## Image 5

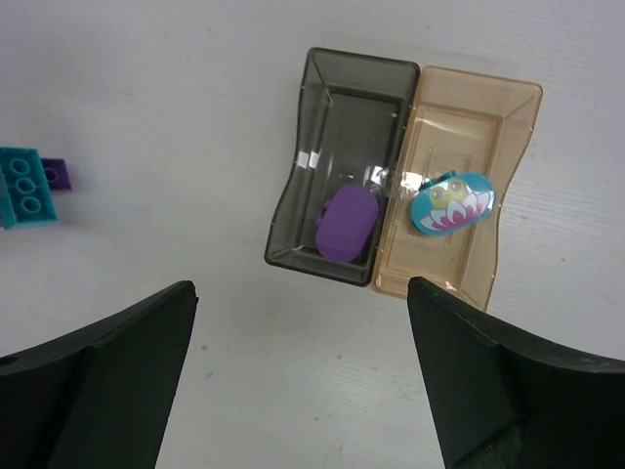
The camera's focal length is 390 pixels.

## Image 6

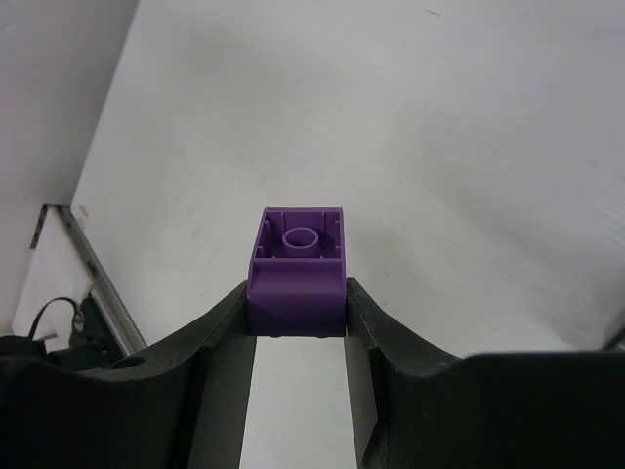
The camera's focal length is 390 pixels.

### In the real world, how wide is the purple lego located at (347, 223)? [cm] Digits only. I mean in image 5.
3.9

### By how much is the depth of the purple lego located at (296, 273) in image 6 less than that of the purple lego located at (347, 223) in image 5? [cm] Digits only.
16.9

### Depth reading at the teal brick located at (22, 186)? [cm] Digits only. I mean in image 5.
32.1

